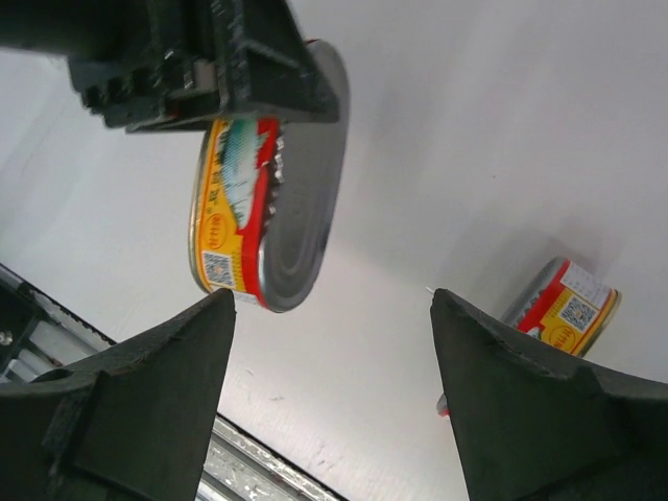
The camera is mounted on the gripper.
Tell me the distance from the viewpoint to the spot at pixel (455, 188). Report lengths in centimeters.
The depth is 35.6 cm.
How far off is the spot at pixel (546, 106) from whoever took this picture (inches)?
Maybe 14.1 in.
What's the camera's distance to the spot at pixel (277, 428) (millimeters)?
Roughly 335 mm from the viewpoint.
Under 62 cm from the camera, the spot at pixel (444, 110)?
Yes.
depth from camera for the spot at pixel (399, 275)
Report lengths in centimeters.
That's 34.7 cm.
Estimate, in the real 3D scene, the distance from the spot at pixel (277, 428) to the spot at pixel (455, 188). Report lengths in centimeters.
Roughly 25.4 cm.
